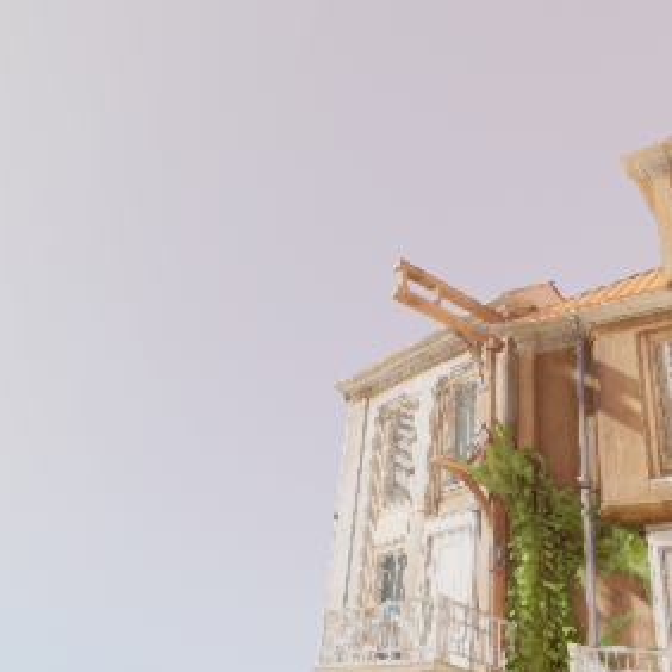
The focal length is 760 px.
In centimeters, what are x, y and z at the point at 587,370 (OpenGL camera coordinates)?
(510, -77, -1716)

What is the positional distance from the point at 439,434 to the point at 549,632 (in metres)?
5.66

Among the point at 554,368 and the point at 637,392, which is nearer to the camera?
the point at 637,392

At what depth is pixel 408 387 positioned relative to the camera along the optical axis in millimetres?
20767

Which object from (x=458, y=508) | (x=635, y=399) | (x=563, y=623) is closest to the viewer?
(x=563, y=623)

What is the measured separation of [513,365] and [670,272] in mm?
3621

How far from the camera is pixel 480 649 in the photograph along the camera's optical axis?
15.2 m

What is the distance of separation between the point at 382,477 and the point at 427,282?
5784 millimetres

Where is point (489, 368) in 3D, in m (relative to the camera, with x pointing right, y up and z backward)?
(3.18, -0.74, -17.48)

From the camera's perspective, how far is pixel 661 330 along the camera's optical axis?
16276 mm

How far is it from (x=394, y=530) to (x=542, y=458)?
446 cm

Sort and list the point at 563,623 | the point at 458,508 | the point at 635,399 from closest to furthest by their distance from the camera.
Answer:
the point at 563,623, the point at 635,399, the point at 458,508

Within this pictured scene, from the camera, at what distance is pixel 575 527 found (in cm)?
1543

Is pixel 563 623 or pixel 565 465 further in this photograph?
pixel 565 465

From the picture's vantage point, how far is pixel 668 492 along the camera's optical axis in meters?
14.4

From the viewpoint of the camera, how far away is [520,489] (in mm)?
16092

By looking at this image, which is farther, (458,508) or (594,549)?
(458,508)

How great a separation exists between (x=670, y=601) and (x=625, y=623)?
0.86 m

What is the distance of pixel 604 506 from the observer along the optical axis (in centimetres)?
1480

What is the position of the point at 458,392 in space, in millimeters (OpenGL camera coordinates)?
(2847, -1437, -19683)

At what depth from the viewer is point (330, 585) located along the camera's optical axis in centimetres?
1968

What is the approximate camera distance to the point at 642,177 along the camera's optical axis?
62.8 ft

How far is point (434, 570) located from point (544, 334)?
5769 mm
